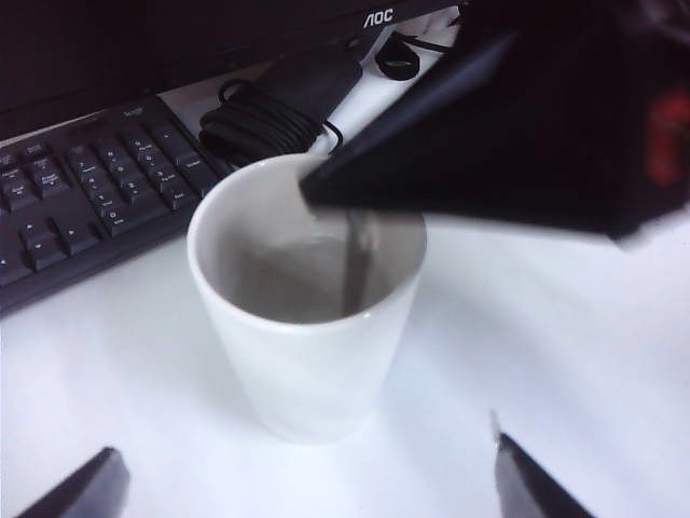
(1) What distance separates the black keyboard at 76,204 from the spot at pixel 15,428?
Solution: 13.6cm.
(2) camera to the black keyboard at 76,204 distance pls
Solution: 31.0cm.
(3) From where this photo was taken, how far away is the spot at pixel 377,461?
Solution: 24.6cm.
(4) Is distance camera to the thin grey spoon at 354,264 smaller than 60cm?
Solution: Yes.
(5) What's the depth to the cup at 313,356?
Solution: 16.1cm.
